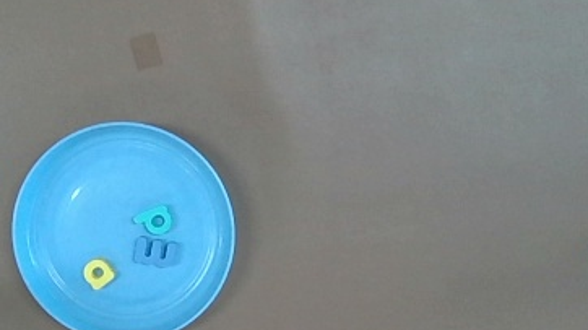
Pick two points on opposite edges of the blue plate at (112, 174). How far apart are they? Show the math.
Actual size: about 19.7 cm
Opposite edges: (13, 232), (234, 232)
Size in the image = 234 - 13 = 221 px
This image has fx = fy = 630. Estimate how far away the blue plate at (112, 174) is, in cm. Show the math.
Depth = focal length * actual size / size in the image = 630 * 19.7 / 221 = 56.2 cm
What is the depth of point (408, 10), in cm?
55.6
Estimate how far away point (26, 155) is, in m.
0.57
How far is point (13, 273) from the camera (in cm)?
58.7
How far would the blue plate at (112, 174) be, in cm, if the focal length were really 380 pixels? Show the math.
Depth = focal length * actual size / size in the image = 380 * 19.7 / 221 = 33.9 cm
